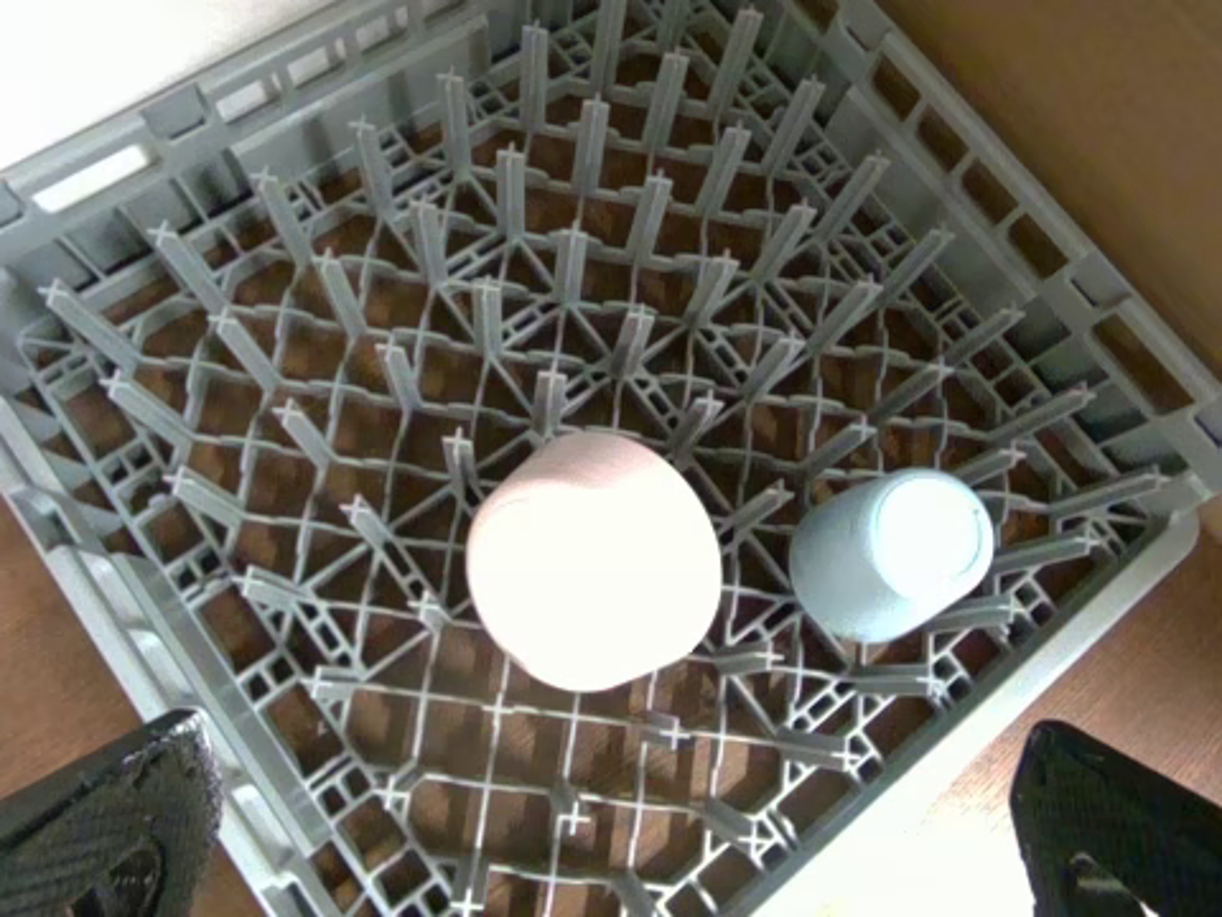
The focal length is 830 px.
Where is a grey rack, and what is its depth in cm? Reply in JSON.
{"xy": [490, 225], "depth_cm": 49.2}
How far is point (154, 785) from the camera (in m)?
0.082
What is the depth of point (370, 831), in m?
0.406
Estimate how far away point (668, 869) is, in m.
0.418
